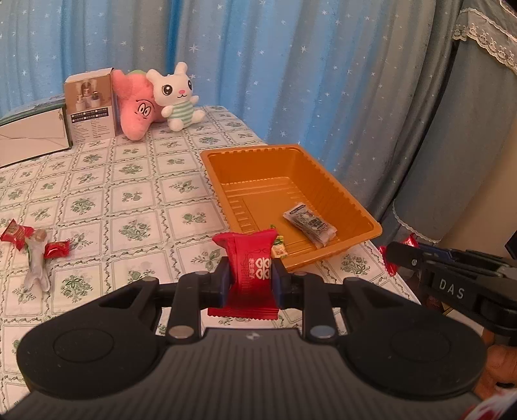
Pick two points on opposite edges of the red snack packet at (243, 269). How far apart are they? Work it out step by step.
True size ≈ 5.4 cm
Endpoints: (243, 233), (243, 318)
Size in pixels = 318 - 233 = 85 px
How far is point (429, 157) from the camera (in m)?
0.89
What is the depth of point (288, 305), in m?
0.10
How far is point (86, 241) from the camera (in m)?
0.31
